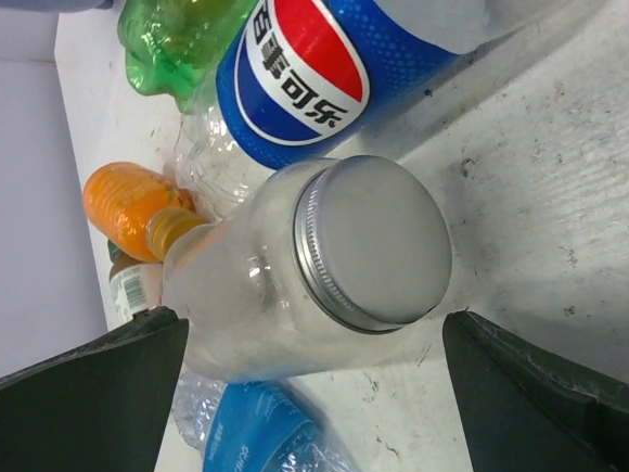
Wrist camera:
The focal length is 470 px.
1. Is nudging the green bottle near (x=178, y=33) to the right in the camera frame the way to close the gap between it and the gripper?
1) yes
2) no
1)
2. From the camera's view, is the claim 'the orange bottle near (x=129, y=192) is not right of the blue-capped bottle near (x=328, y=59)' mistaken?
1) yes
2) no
2)
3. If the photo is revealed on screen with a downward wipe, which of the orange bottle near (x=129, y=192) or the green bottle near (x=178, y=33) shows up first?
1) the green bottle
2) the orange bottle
1)
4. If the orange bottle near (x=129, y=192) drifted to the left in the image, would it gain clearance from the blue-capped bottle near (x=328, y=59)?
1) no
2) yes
2)
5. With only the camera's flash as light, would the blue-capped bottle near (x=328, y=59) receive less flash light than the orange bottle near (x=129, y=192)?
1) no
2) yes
1)
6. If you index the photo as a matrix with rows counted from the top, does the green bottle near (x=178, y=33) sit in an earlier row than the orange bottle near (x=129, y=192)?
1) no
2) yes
2)
